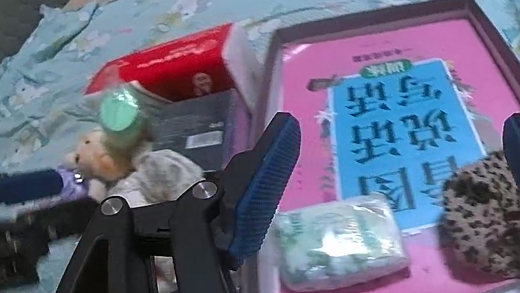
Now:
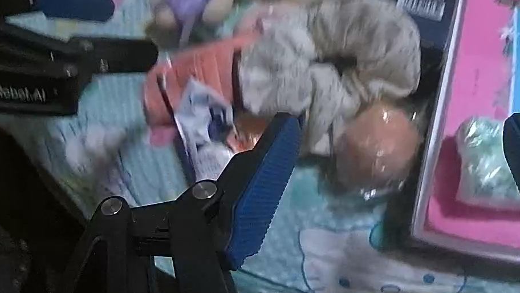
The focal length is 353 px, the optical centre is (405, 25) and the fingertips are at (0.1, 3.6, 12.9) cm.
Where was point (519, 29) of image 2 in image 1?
[335, 106]
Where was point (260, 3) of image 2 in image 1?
[122, 180]
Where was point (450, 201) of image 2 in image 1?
[295, 292]
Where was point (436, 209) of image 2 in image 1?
out of view
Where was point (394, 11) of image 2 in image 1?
[171, 157]
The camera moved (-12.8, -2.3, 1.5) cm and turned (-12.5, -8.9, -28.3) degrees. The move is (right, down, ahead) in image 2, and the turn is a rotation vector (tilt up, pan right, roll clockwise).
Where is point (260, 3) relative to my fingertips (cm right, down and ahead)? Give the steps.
In image 1: (122, 180)
Lens distortion: too large to triangulate
Depth by eye ≈ 24.3 cm
Right of the camera ≈ -10.6 cm
Down from the camera ≈ -1.6 cm
From the fingertips = (right, down, depth) − fingertips = (-10.6, -1.6, 24.3) − (0.1, 3.6, 12.9) = (-10.7, -5.2, 11.4) cm
Between the fingers? no
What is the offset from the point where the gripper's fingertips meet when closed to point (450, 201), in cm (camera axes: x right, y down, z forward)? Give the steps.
In image 1: (295, 292)
Lens distortion: too large to triangulate
Depth by eye ≈ 19.1 cm
Right of the camera ≈ 2.7 cm
Down from the camera ≈ 10.5 cm
From the fingertips = (right, down, depth) − fingertips = (2.7, 10.5, 19.1) − (0.1, 3.6, 12.9) = (2.6, 6.9, 6.2) cm
Between the fingers? no
